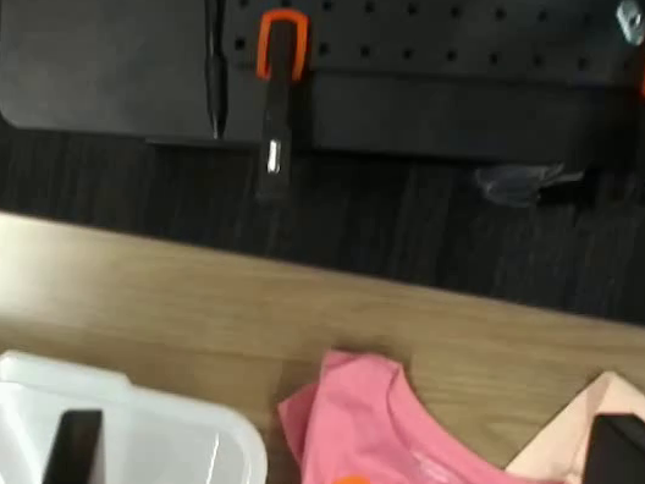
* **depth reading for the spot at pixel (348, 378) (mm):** 617
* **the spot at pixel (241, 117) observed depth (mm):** 608
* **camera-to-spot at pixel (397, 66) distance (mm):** 607
